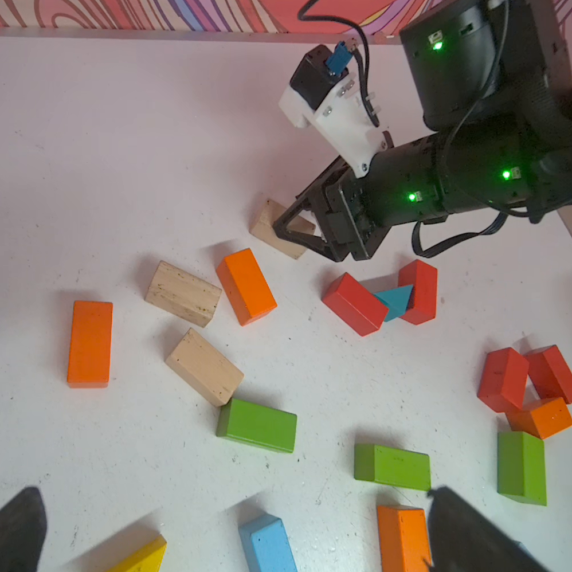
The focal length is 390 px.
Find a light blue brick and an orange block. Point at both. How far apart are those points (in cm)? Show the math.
Light blue brick: pixel (269, 556), depth: about 28.6 cm
Orange block: pixel (249, 295), depth: about 35.4 cm
Offset in the image plane: about 18.1 cm
Depth offset = 35.4 - 28.6 = 6.8 cm
Straight-line distance = sqrt(offset in the image plane^2 + depth offset^2) = sqrt(18.1^2 + 6.8^2) = 19.3 cm
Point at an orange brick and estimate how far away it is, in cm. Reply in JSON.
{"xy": [402, 522], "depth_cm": 32.6}
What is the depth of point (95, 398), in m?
0.31
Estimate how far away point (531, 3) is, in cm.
20.4
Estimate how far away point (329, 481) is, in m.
0.34
